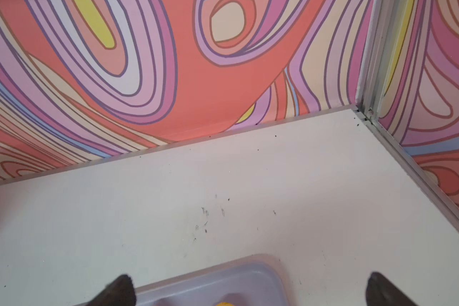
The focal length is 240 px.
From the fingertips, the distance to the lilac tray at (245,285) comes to 20.7 cm.
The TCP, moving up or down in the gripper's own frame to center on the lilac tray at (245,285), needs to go 16.7 cm down.
